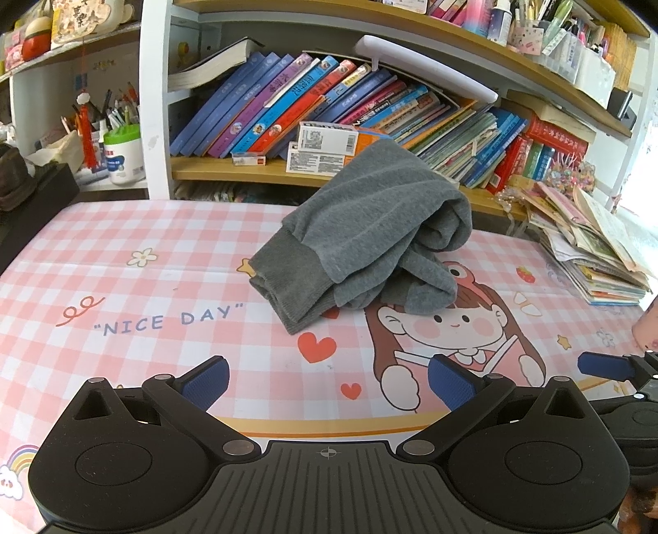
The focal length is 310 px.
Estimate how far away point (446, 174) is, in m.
0.531
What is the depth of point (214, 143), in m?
0.460
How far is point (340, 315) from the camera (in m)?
0.298
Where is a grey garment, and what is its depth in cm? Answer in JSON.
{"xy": [362, 234], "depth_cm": 24.0}
